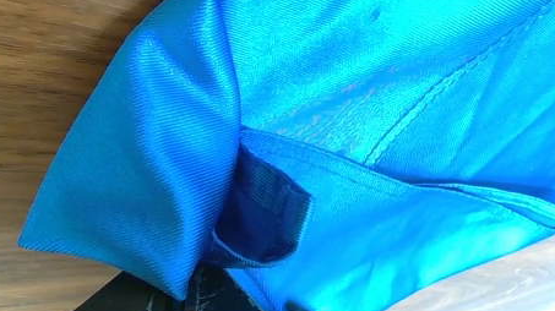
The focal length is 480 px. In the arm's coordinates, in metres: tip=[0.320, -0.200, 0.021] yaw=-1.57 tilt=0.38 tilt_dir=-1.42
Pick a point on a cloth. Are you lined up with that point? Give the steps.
Cloth: pixel (348, 115)
Going straight down, the gripper lands at: (176, 215)
Gap right in the image ≈ 0.058 m
Gap up in the image ≈ 0.025 m
Image right, in the arm's axes = (cos(yaw), sin(yaw)) = (cos(-1.57), sin(-1.57)) = (0.001, -1.000)
Image up, in the arm's axes = (-sin(yaw), cos(yaw)) = (1.000, 0.001)
Move = gap right * image right + gap up * image up = 0.058 * (0.001, -1.000) + 0.025 * (1.000, 0.001) = (0.025, -0.058) m
New position = tip + move = (0.320, -0.200) + (0.025, -0.058) = (0.345, -0.258) m
Length of the move = sqrt(0.025^2 + (-0.058)^2) = 0.063 m
Lined up (within 0.02 m)? 0.063 >= 0.02, so no
